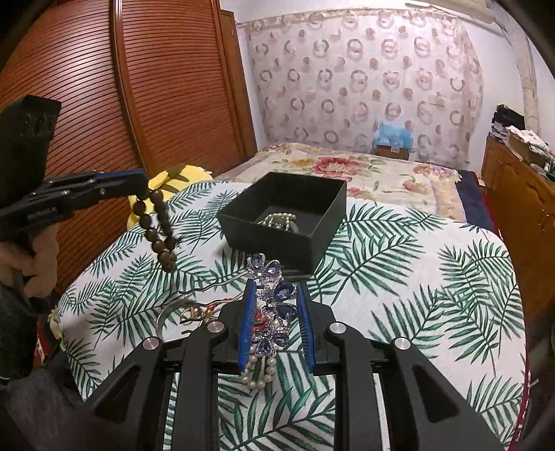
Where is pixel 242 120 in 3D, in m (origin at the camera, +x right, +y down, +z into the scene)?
(-0.234, -0.783, 1.320)

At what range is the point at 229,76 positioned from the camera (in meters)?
1.085

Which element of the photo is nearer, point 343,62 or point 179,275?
point 179,275

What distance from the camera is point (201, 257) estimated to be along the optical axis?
0.936 feet

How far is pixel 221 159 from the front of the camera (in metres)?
1.265

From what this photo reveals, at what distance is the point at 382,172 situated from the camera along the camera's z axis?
40.99 inches

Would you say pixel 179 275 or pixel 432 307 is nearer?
pixel 432 307

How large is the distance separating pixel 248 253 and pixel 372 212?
0.629 feet

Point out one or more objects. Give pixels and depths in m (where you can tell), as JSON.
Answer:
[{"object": "pearl string", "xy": [258, 376]}, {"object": "open black box", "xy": [278, 243], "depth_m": 0.228}, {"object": "blue crystal hairpin", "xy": [278, 302], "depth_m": 0.115}, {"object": "palm-leaf tablecloth", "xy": [399, 278], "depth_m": 0.205}]

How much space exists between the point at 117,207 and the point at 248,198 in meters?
0.823

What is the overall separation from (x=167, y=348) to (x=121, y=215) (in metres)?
0.996

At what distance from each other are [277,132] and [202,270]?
2.268 m

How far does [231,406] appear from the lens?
13.2 cm

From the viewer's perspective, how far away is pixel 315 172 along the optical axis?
3.712 feet

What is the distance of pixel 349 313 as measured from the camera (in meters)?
0.187

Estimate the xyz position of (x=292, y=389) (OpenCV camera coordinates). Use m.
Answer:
(0.013, 0.126, 0.139)

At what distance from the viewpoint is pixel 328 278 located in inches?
8.87

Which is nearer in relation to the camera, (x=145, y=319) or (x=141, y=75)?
(x=145, y=319)
